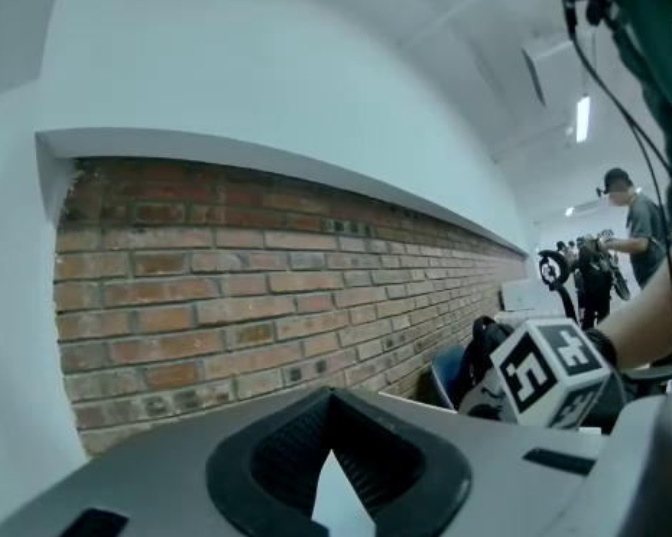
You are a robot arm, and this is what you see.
**Question:** If you measured from the camera, how much farther would point (379,175) be than point (236,182)?
a) 25 centimeters b) 13 centimeters
**Answer:** b)

**Question:** Which is nearer to the camera, would you say: point (454,182) or point (229,283)?
a) point (229,283) b) point (454,182)
**Answer:** a)

**Question:** what is distance of point (236,381) to the camera
a) 89 centimeters b) 19 centimeters c) 41 centimeters
**Answer:** c)

**Question:** What distance is point (178,358) from the camera at?
a) 57 centimeters b) 36 centimeters
**Answer:** b)

**Question:** Tell me the distance between point (178,358) and point (236,182).
a) 31 centimeters b) 44 centimeters
**Answer:** b)

**Question:** What depth would a depth sensor at the camera report for point (386,224)?
a) 303 centimeters b) 162 centimeters c) 86 centimeters d) 46 centimeters
**Answer:** c)

**Question:** Now find how far point (379,175) is from point (386,224).
a) 6 centimeters b) 12 centimeters c) 25 centimeters
**Answer:** c)

